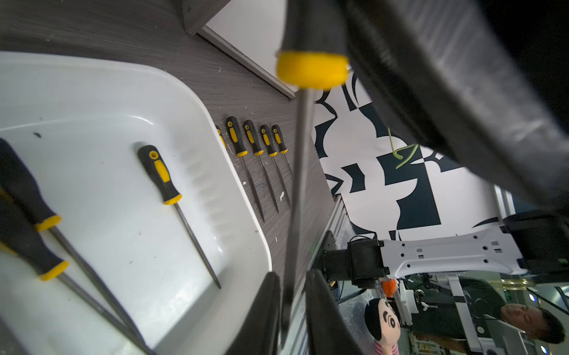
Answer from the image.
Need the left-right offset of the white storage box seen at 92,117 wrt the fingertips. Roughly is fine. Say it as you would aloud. left seven inches
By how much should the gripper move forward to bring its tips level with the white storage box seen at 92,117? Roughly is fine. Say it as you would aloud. five inches
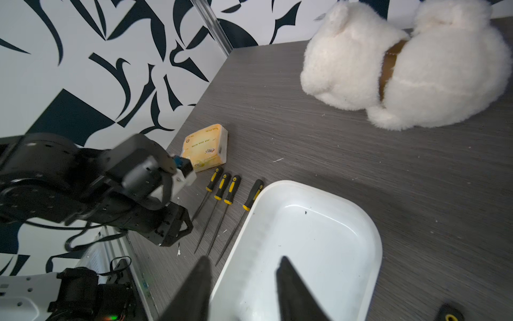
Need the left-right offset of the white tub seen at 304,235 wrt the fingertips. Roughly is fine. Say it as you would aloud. right four inches
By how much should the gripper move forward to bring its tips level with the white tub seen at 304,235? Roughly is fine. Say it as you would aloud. six inches
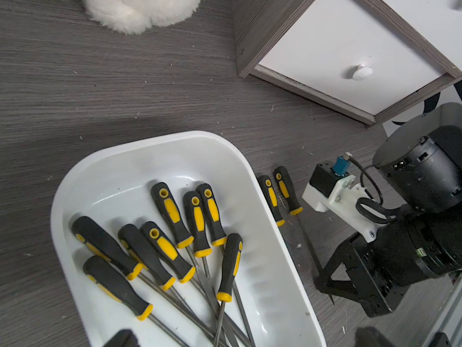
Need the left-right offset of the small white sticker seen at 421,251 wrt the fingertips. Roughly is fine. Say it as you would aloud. right six inches
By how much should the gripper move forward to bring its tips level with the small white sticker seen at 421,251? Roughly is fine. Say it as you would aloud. five inches
